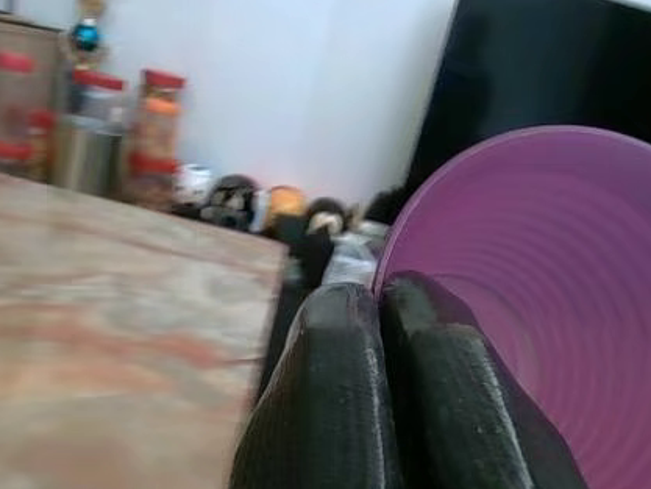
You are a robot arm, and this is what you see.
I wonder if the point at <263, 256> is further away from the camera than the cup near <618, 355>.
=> Yep
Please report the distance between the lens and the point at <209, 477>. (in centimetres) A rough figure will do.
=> 35 centimetres
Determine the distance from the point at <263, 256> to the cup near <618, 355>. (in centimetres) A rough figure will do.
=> 69 centimetres
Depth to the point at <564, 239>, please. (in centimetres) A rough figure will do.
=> 14 centimetres
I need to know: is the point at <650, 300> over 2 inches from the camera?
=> Yep
